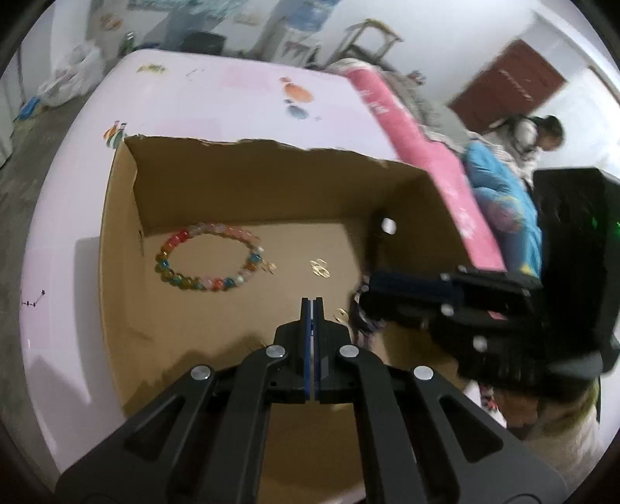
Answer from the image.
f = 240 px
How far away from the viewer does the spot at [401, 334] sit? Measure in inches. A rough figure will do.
11 in

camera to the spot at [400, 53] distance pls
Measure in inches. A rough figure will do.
59 in

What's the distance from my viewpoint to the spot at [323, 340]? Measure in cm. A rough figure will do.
9 cm

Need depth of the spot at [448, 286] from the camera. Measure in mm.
121 mm

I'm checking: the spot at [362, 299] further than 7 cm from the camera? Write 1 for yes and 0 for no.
1

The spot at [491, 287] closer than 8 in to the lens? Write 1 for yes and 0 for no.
1

